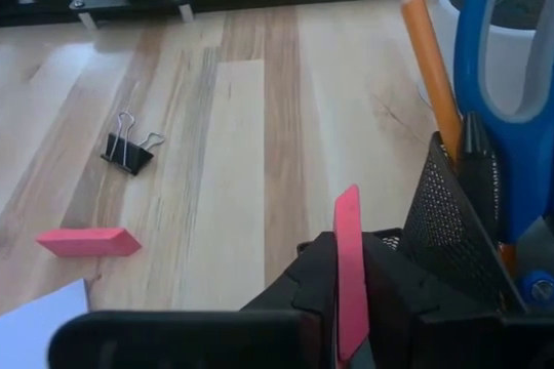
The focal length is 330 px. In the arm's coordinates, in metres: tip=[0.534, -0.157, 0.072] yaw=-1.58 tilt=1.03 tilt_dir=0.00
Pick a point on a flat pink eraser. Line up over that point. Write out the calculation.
Flat pink eraser: pixel (348, 269)
Spot straight below the gripper: (346, 242)
Gap right in the picture ≈ -0.002 m
Gap up in the picture ≈ -0.015 m
Picture right, in the arm's axes = (cos(yaw), sin(yaw)) = (cos(-1.58), sin(-1.58)) = (-0.009, -1.000)
Picture up, in the arm's axes = (-sin(yaw), cos(yaw)) = (1.000, -0.009)
Move = gap right × picture right + gap up × picture up = -0.002 × (-0.009, -1.000) + (-0.015) × (1.000, -0.009) = (-0.015, 0.002) m
Target = tip + move = (0.534, -0.157) + (-0.015, 0.002) = (0.519, -0.155) m
Length of the move = √((-0.015)² + 0.002²) = 0.015 m
Lined up before the move (within 0.02 m)? 0.015 < 0.02, so yes
